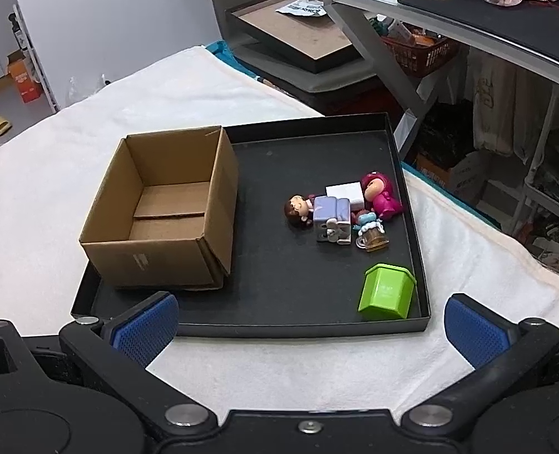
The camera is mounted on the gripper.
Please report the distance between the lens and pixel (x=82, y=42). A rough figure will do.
Approximately 160 centimetres.

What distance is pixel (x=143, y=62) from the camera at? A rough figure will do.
Maybe 182 centimetres.

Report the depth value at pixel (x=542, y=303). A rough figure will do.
About 39 centimetres from the camera.

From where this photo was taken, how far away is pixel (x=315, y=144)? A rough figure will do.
It's 64 centimetres away.

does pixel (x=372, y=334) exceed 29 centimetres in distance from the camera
yes

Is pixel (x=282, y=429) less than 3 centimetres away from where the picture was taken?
no

